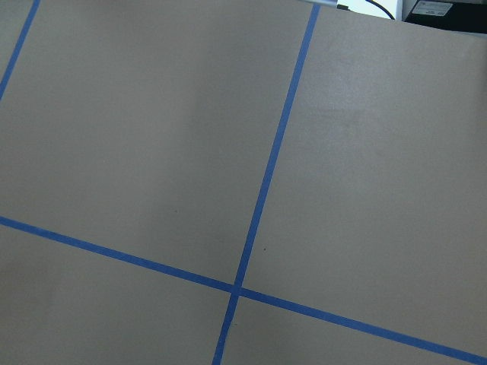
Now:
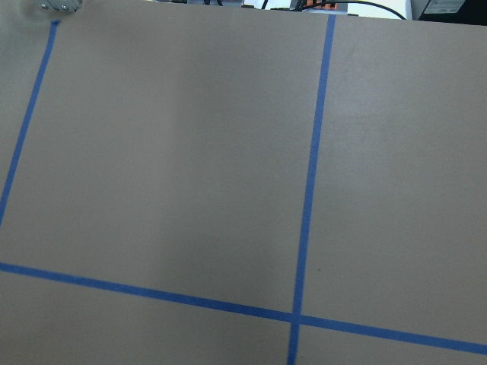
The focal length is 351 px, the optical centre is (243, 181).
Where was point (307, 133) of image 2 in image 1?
[274, 119]
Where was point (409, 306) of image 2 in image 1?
[343, 292]
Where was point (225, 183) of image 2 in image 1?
[190, 158]
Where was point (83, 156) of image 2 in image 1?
[59, 115]
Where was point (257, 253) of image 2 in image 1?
[210, 227]
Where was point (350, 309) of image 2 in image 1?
[288, 288]
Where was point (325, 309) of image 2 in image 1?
[265, 285]
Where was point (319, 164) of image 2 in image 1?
[280, 151]
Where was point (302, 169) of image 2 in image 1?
[264, 154]
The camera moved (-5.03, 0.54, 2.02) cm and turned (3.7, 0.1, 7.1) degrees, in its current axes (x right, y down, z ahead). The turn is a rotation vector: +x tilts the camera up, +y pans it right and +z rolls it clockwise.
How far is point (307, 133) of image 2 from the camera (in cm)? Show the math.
Same point in image 1: (274, 119)
Lens distortion: small
With the camera's turn undone = (274, 119) rotated by (-3.7, -0.1, -7.1) degrees = (267, 139)
Parallax in x = 267 − 307 = -40 px
Pixels from centre = 267 − 243 = 24 px
Depth = (focal length × move right − pixels from centre × move ahead) ÷ parallax = (351 × (-5.03) − 24 × 2.02) ÷ (-40) = (-1765.53 − 48.48) ÷ (-40) = -1814.01 ÷ (-40) = 45.4 cm
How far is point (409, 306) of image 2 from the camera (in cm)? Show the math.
Same point in image 1: (343, 292)
Lens distortion: small
With the camera's turn undone = (343, 292) rotated by (-3.7, -0.1, -7.1) degrees = (359, 304)
Parallax in x = 359 − 409 = -50 px
Pixels from centre = 359 − 243 = 116 px
Depth = (focal length × move right − pixels from centre × move ahead) ÷ parallax = (351 × (-5.03) − 116 × 2.02) ÷ (-50) = (-1765.53 − 234.32) ÷ (-50) = -1999.85 ÷ (-50) = 40.0 cm
